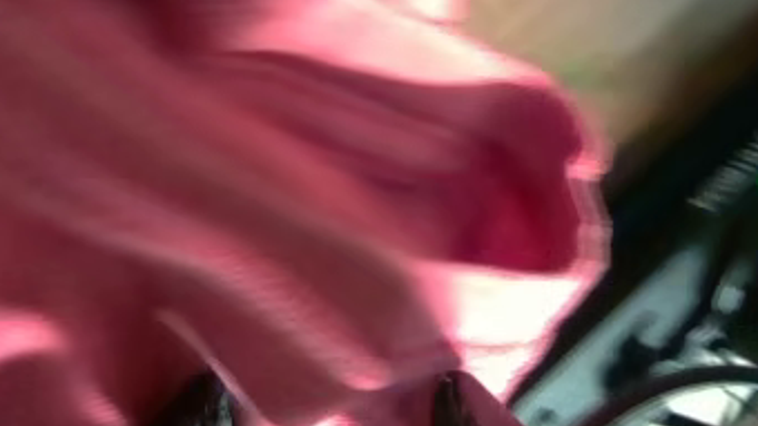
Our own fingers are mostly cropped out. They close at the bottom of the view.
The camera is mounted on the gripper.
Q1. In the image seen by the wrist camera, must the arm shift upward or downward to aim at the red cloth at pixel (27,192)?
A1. Go up.

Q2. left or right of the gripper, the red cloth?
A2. Going by the photo, left.

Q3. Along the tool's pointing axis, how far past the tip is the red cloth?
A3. 12 millimeters from the fingertips.

